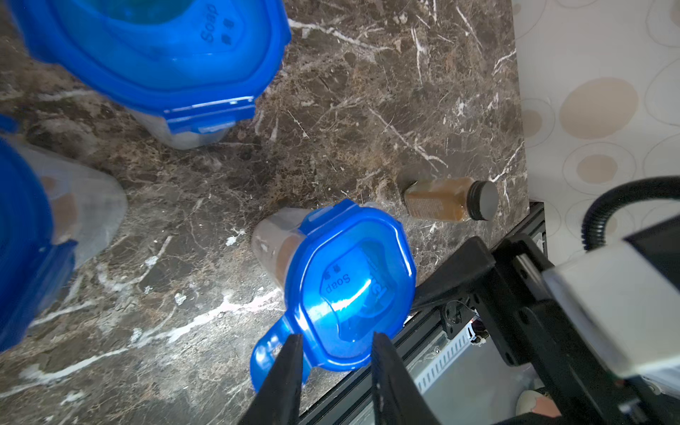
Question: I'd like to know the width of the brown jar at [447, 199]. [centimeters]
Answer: 4.9 cm wide.

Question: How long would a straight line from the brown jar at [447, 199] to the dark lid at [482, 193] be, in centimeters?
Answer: Looks like 3.8 cm.

